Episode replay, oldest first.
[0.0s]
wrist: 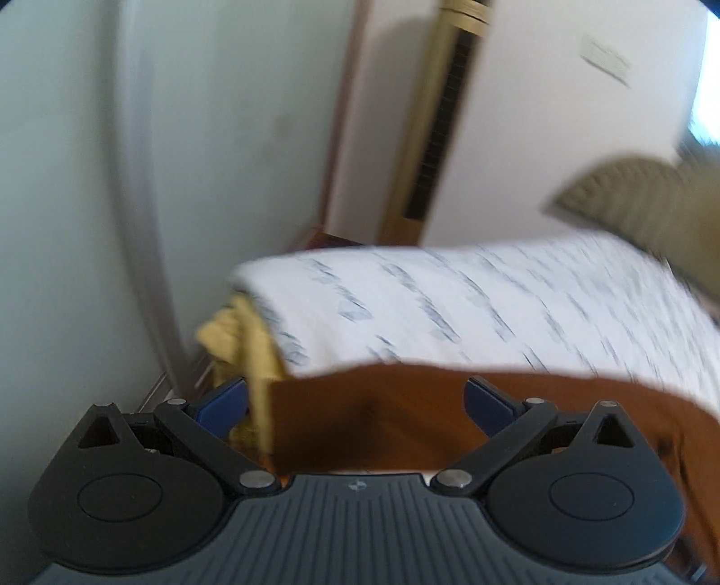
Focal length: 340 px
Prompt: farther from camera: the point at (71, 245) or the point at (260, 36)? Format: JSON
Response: {"estimate": "point at (260, 36)"}

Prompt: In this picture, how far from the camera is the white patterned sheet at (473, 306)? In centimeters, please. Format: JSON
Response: {"estimate_cm": 31.5}

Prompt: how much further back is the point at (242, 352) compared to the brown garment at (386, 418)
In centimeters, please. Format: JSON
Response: {"estimate_cm": 6.6}

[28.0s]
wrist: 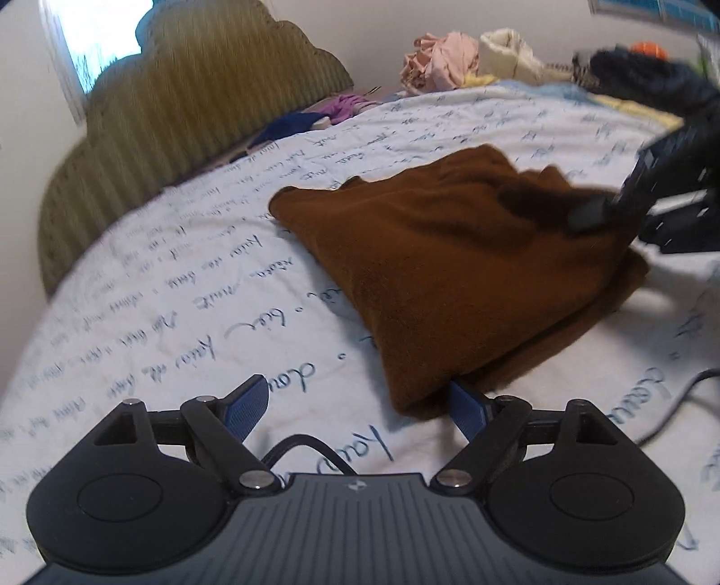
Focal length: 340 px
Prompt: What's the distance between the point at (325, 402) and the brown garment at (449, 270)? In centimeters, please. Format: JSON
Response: {"estimate_cm": 10.0}

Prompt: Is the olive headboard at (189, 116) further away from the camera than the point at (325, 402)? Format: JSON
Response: {"estimate": true}

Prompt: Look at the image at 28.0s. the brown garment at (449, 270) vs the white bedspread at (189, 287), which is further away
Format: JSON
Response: {"estimate": "white bedspread"}

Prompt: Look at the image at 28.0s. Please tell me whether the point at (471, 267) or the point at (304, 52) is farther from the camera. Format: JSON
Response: {"estimate": "point at (304, 52)"}

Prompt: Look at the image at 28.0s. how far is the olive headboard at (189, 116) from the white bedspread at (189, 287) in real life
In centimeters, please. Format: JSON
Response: {"estimate_cm": 108.6}

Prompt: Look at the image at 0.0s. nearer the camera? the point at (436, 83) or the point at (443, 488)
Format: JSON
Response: {"estimate": "point at (443, 488)"}

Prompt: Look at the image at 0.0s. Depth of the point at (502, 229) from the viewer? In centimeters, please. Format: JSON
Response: {"estimate_cm": 104.1}

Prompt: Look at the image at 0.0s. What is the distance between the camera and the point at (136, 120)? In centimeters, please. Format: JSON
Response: {"estimate_cm": 29.3}

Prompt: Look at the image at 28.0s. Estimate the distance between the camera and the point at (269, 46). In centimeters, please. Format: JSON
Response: {"estimate_cm": 129.4}

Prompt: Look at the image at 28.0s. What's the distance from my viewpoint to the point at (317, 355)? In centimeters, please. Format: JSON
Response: {"estimate_cm": 20.8}

